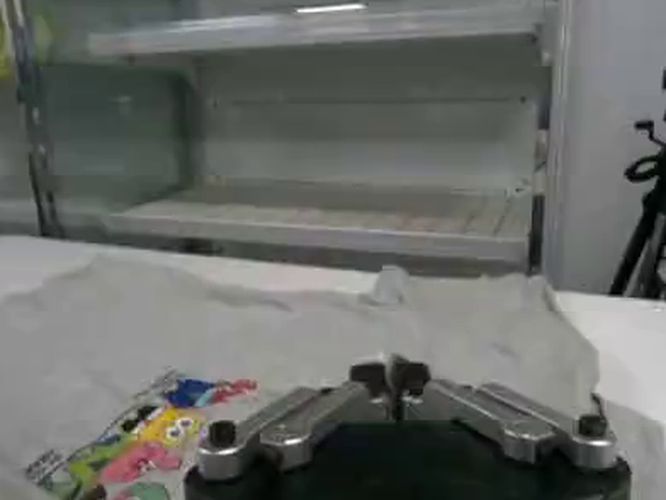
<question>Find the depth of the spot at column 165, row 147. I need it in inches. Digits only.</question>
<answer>57.6</answer>
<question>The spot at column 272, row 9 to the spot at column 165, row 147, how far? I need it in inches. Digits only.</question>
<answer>17.1</answer>
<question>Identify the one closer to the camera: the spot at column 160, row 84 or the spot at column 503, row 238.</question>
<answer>spot at column 503, row 238</answer>
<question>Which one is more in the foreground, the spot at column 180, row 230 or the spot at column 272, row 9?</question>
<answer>spot at column 180, row 230</answer>
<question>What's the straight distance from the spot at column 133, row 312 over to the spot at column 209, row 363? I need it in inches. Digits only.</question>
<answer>5.6</answer>
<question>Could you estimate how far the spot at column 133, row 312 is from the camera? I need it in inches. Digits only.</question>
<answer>21.3</answer>
